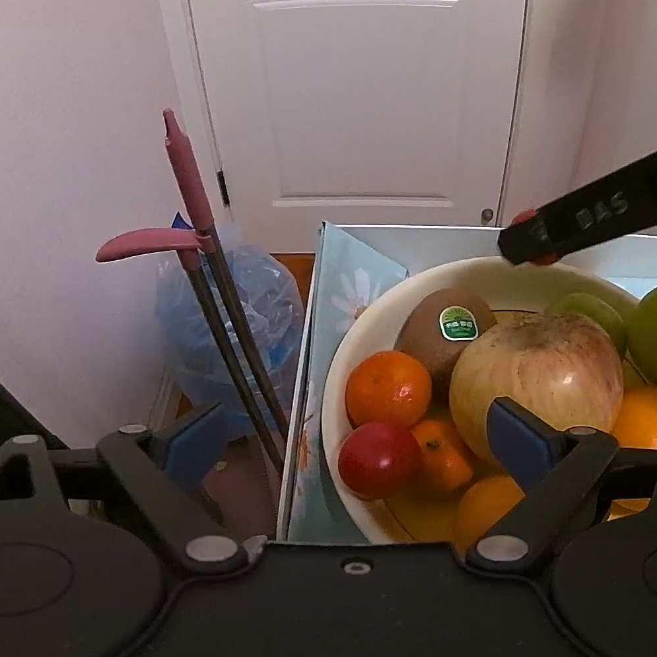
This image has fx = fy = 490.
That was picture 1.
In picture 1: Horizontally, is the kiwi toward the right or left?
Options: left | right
right
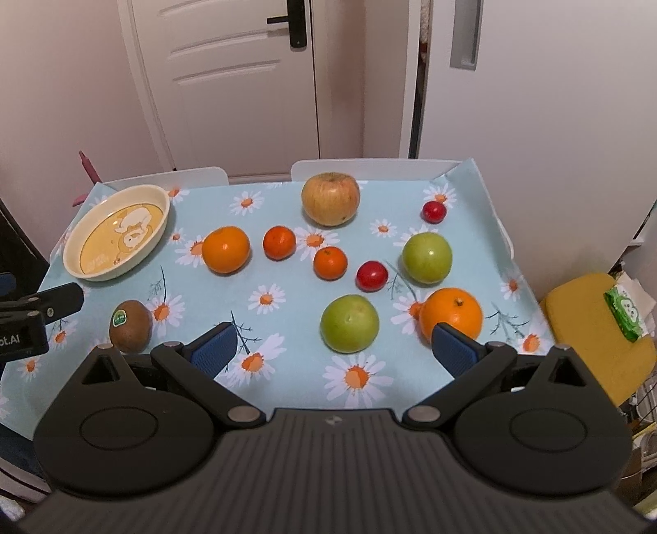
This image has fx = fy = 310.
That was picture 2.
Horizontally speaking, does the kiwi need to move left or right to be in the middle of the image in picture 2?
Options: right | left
right
